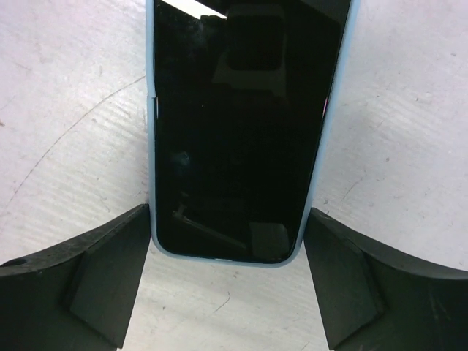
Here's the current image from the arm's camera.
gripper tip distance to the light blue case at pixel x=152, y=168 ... 45 millimeters
